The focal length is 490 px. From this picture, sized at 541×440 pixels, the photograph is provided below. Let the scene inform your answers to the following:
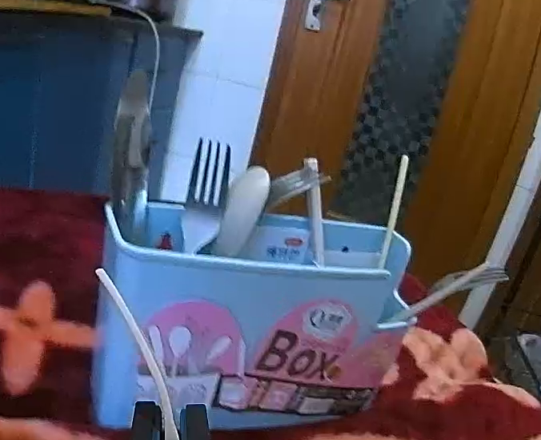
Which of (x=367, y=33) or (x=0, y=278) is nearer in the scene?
(x=0, y=278)

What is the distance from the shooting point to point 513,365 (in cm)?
62.5

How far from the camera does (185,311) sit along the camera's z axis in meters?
0.23

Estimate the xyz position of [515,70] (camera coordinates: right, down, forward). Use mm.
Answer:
(792, -488, 1388)

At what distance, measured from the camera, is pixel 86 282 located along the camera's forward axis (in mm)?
357

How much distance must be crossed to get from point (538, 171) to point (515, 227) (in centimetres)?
19.4

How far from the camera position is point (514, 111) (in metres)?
1.43

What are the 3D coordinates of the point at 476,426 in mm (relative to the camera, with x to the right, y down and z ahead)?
(162, 147, 328)

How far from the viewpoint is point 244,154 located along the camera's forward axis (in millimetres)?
1684

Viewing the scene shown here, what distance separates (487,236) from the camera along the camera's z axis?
155.3cm

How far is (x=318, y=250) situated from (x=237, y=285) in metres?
0.09

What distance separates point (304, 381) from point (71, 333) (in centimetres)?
15.3

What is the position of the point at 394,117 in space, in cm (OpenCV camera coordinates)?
(39.5, -32.3, 149.8)

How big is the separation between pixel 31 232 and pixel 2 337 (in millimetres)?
155

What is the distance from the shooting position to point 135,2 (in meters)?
1.35

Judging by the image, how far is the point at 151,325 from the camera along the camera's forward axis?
22.2 centimetres

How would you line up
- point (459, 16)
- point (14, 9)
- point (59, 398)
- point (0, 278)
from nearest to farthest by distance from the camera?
1. point (59, 398)
2. point (0, 278)
3. point (14, 9)
4. point (459, 16)

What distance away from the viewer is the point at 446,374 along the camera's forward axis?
0.41 metres

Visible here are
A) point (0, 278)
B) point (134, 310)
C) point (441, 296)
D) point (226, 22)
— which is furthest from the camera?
point (226, 22)

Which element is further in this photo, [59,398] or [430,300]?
[430,300]

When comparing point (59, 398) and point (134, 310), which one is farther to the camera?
point (59, 398)

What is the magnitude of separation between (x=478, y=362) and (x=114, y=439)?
35.0 centimetres

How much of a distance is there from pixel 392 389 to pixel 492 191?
132.8cm
